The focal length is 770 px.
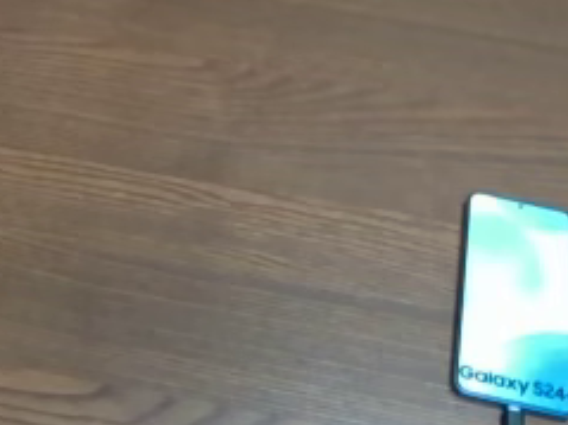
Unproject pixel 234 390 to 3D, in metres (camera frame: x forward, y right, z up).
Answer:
(0.453, -0.030, -0.106)

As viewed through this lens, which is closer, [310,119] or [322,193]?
[322,193]

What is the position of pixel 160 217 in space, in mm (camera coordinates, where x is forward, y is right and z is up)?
(518, -84, -3)

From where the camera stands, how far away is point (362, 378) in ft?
1.538

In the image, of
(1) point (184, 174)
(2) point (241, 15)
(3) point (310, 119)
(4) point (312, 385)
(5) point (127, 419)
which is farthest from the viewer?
(2) point (241, 15)

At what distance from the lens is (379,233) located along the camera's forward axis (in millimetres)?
535

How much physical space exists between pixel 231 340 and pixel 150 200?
0.387 ft

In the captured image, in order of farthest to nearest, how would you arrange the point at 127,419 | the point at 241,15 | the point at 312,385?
1. the point at 241,15
2. the point at 312,385
3. the point at 127,419

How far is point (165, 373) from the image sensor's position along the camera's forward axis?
0.453 metres

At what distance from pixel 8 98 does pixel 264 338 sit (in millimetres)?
266

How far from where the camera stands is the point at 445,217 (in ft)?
1.808

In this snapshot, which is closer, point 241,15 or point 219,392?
point 219,392

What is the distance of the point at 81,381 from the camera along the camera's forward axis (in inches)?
17.42

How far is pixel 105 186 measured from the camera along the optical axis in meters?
0.528

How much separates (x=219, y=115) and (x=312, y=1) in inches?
6.25

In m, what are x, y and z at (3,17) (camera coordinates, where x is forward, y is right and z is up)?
(0.612, -0.225, 0.156)

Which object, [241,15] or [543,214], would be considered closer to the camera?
[543,214]

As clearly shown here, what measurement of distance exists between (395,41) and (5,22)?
1.038 ft

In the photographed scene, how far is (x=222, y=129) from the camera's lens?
0.573 m

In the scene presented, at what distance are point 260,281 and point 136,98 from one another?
0.181 m

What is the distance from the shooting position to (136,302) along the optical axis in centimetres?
47.8

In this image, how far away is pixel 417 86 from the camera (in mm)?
627

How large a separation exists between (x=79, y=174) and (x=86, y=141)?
0.100 ft
